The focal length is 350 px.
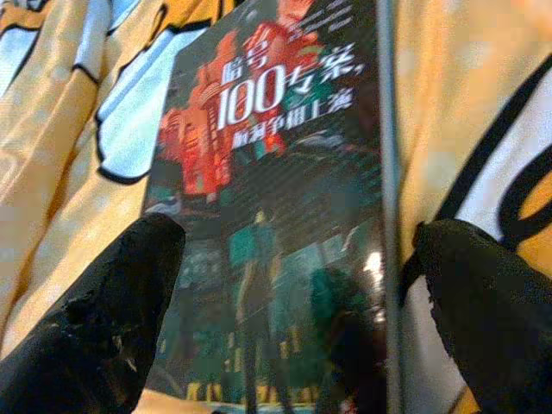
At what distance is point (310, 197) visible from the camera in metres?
0.126

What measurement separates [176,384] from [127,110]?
0.178 m

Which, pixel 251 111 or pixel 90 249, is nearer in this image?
pixel 251 111

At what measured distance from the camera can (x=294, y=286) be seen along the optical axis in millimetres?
119

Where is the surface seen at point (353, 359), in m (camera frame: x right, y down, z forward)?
(0.022, 0.044, 0.101)

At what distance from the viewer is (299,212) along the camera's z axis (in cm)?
12.7

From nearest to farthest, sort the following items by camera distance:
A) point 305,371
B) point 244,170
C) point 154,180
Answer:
point 305,371
point 244,170
point 154,180

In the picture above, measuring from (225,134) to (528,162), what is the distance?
0.121 metres

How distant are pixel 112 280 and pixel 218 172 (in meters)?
0.101

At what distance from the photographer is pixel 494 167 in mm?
103

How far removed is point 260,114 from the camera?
158mm

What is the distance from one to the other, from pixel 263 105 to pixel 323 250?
0.077 meters

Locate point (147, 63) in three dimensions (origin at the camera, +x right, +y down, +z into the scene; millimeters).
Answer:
(-89, -99, 242)

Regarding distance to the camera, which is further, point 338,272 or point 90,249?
point 90,249

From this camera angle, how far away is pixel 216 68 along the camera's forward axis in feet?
0.625

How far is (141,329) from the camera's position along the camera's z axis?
0.072 meters

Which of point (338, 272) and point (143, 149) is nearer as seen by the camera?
point (338, 272)

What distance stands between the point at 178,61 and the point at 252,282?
15.8 cm

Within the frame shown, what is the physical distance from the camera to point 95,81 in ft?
0.929

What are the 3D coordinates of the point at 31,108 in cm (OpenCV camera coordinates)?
(-18.0, -7.2, 25.6)

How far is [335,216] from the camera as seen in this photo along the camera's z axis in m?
0.118

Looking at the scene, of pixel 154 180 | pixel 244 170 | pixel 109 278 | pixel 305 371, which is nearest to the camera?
pixel 109 278
